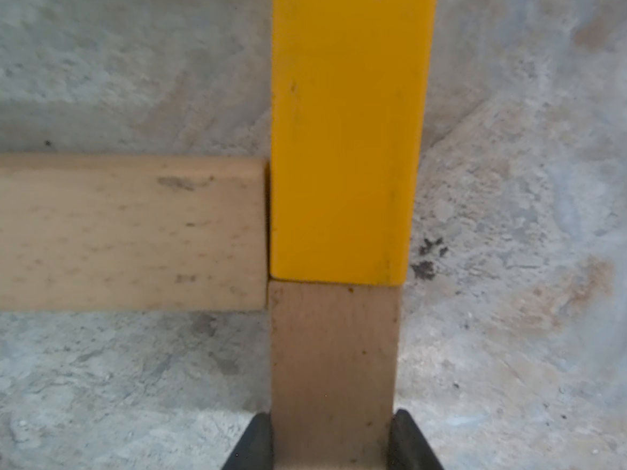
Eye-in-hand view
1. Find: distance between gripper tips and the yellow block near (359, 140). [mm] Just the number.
70
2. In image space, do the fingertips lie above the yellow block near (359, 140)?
no
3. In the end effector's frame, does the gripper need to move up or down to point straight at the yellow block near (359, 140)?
up
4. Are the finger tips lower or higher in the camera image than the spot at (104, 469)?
higher
